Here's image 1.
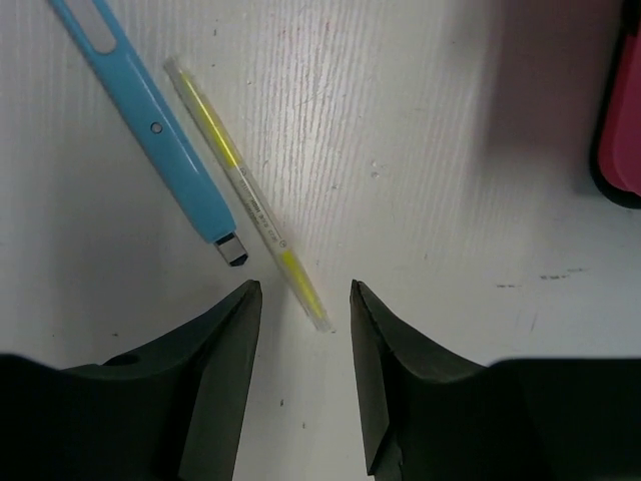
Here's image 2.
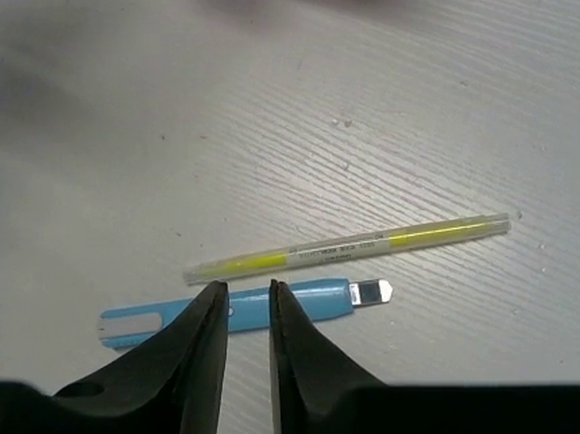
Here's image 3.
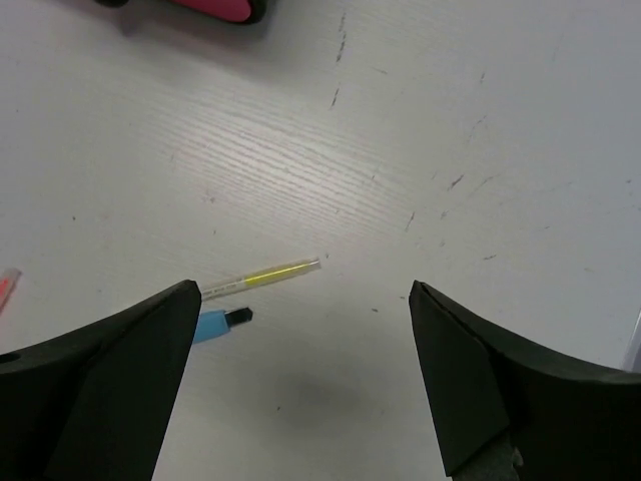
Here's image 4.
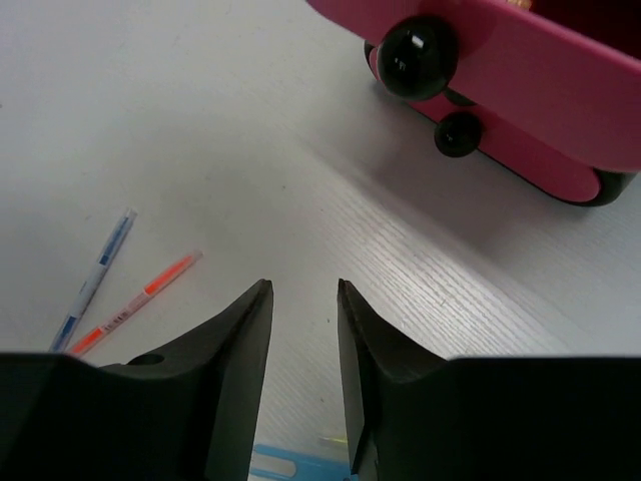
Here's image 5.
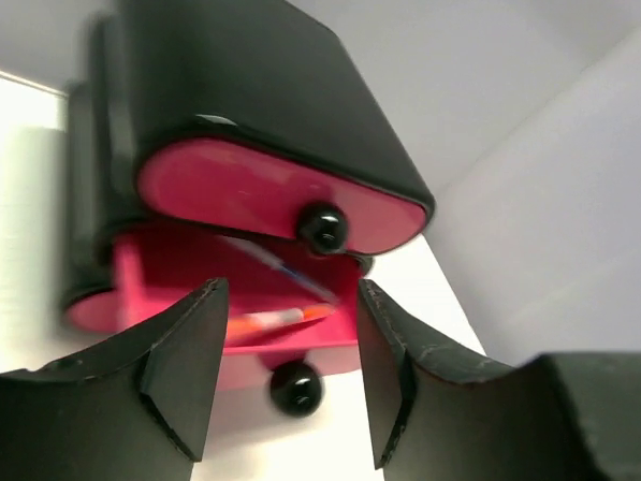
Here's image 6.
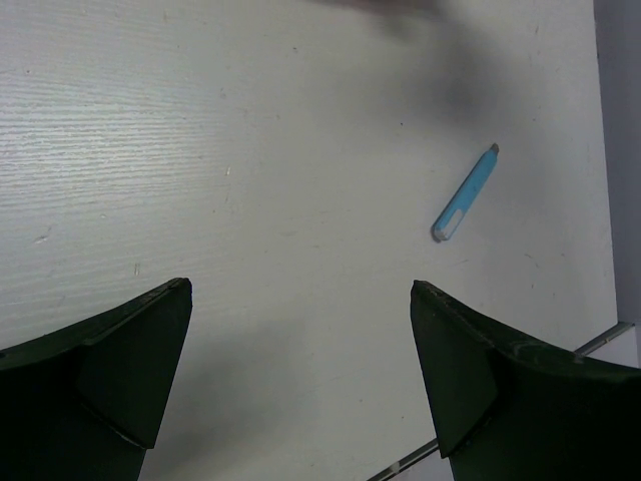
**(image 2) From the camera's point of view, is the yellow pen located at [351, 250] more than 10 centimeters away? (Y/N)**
Y

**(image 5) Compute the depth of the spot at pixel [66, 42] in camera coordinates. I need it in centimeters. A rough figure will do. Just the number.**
35

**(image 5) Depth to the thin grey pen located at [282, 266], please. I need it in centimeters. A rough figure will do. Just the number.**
29

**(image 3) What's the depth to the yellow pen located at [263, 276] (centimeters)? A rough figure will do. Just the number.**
28

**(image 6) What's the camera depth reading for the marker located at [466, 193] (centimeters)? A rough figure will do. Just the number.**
38

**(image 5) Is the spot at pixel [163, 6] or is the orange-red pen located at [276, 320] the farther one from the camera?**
orange-red pen located at [276, 320]

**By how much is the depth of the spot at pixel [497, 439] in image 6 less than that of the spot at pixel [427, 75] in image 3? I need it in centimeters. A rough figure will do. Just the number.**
20

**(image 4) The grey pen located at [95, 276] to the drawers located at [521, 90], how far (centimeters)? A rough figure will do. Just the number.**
33

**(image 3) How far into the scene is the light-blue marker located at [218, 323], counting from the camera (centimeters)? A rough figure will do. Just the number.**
27

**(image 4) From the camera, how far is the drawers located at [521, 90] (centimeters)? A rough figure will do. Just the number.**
14

